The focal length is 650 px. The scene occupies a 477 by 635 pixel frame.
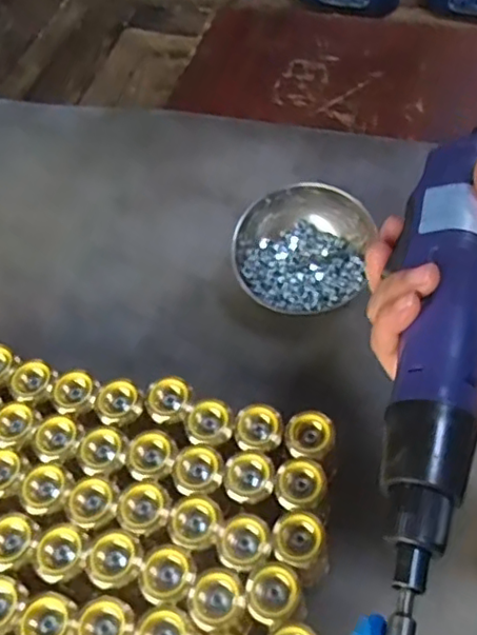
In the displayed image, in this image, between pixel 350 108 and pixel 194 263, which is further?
pixel 350 108

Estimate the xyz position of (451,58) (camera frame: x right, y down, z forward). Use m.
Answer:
(0.229, -0.279, 0.681)

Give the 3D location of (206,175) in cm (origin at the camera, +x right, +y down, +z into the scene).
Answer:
(-2.9, -13.5, 62.1)

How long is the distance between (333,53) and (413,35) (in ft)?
0.31

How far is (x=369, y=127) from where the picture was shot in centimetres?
64.2

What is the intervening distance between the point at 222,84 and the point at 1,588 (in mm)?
538

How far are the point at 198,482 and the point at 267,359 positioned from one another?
12.8 cm

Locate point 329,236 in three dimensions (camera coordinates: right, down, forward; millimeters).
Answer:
(76, -68, 537)

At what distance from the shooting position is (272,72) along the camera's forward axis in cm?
71.7

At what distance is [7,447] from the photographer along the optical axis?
43.0 centimetres

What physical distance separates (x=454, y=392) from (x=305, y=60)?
1.786 ft

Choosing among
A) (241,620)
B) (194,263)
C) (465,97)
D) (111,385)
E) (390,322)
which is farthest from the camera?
(465,97)

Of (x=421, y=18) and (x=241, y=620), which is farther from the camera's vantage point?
(x=421, y=18)

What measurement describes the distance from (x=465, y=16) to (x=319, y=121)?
0.839ft

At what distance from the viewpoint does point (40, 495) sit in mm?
411

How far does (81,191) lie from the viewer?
24.52 inches

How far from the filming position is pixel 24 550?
399 millimetres

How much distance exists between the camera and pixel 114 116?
2.233ft

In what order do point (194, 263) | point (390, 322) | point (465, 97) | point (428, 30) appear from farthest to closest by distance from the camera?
point (428, 30) → point (465, 97) → point (194, 263) → point (390, 322)

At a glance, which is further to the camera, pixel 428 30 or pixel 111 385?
pixel 428 30

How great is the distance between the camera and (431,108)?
640 millimetres

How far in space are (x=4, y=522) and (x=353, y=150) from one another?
441mm

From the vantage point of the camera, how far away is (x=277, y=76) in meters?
0.71
